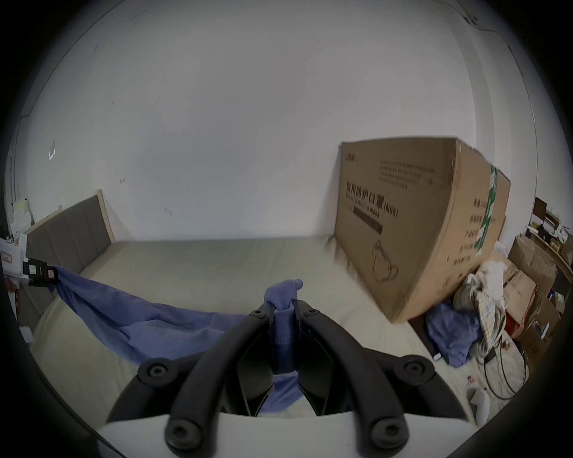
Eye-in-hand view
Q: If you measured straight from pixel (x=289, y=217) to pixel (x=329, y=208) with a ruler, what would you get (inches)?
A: Approx. 8.7 in.
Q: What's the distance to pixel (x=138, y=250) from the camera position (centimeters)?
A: Approx. 70.9 cm.
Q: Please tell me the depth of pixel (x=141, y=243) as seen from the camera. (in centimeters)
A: Approx. 78.5 cm.
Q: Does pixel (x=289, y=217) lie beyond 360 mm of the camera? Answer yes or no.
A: Yes.
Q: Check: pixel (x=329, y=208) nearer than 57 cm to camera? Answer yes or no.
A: No.
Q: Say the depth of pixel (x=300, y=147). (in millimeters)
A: Approx. 733 mm.
